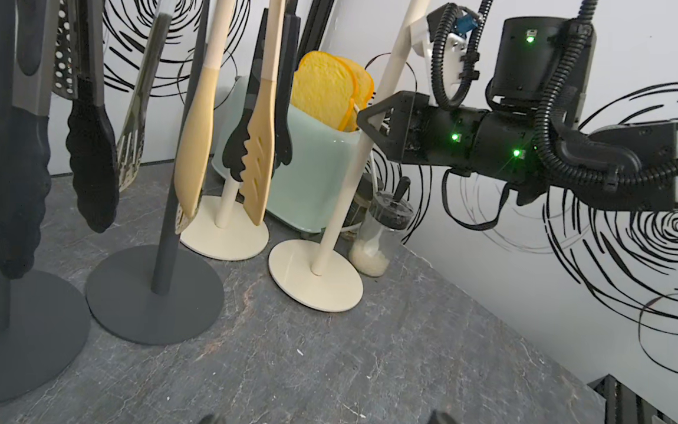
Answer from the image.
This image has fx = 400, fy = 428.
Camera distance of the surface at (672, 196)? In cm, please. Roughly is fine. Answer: 28 centimetres.
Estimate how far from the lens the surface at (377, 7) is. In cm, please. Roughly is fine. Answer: 73 centimetres.
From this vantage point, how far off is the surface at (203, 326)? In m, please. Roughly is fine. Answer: 0.42 metres.
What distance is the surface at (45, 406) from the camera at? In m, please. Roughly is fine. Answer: 0.30 metres.
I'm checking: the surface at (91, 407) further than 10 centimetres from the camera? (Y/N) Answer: Y.
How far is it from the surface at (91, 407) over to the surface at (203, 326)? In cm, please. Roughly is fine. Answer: 12 centimetres.
